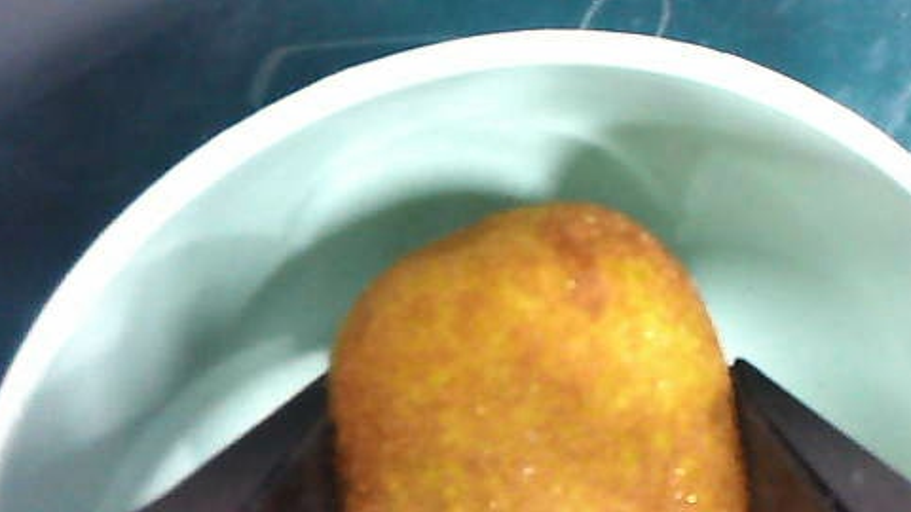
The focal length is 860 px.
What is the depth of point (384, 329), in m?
0.10
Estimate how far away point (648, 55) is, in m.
0.10
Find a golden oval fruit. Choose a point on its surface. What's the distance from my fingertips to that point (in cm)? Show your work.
Where the fingertips would meet: pixel (550, 388), depth ~ 12.3 cm
Golden oval fruit: pixel (539, 427), depth ~ 9.5 cm
Forward = object depth - fingertip depth = 9.5 - 12.3 = -2.8 cm
Right of the fingertips ~ -0.1 cm
Down from the fingertips ~ -0.3 cm
Straight-line distance = sqrt(forward**2 + right**2 + down**2) = sqrt((-2.8)**2 + (-0.1)**2 + (-0.3)**2) = 2.8 cm
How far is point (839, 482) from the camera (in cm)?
8.7
